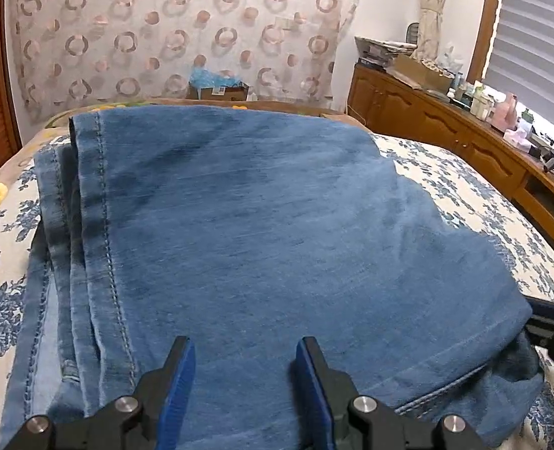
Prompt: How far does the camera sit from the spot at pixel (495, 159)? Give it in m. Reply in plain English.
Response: In camera coordinates, the spot at pixel (495, 159) has a depth of 1.16m.

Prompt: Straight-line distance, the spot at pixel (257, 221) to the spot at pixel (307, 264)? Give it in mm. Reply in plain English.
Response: A string stretched from the spot at pixel (257, 221) to the spot at pixel (307, 264) would measure 37mm.

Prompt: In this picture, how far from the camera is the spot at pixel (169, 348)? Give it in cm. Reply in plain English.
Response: Seen from the camera, the spot at pixel (169, 348) lies at a depth of 11cm.

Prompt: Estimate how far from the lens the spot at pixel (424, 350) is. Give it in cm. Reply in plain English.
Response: The estimated depth of the spot at pixel (424, 350) from the camera is 12cm.

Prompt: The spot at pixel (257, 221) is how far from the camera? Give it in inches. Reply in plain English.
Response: The spot at pixel (257, 221) lies at roughly 7in from the camera.

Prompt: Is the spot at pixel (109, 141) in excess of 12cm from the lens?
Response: yes

